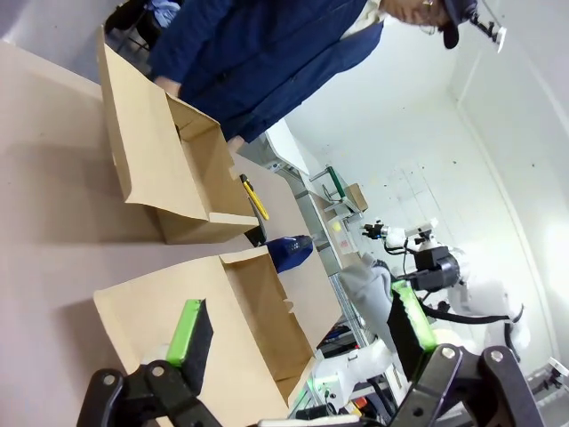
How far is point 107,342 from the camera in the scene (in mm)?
296

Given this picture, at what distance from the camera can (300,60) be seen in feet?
2.28

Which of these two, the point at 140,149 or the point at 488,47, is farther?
the point at 488,47

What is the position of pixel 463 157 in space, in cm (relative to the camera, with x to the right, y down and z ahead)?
(193.2, -66.0, 307.2)

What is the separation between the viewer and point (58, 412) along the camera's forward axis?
0.20 meters

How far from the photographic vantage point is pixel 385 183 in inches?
129.90

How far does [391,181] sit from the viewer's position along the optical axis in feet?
10.76

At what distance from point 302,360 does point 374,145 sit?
3.15m

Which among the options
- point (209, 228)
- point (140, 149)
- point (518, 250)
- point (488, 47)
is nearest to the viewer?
point (140, 149)

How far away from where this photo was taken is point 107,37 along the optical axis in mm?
1623

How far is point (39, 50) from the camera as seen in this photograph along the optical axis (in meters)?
1.09

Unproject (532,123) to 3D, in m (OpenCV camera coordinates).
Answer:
(2.233, -0.853, 2.194)

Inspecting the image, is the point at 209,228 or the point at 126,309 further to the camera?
the point at 209,228

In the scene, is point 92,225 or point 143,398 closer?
point 143,398

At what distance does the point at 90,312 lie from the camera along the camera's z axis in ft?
0.96

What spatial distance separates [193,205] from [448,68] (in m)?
3.35

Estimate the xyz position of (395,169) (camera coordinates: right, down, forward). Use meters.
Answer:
(1.181, -0.520, 3.284)

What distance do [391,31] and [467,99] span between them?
141.9 centimetres

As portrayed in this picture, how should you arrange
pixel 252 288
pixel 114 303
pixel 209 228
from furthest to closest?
pixel 252 288, pixel 209 228, pixel 114 303

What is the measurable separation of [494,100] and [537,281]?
6.308 feet

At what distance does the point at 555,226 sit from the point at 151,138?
3370 millimetres

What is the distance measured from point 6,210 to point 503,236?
11.945 ft

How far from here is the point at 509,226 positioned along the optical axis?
280.7 cm
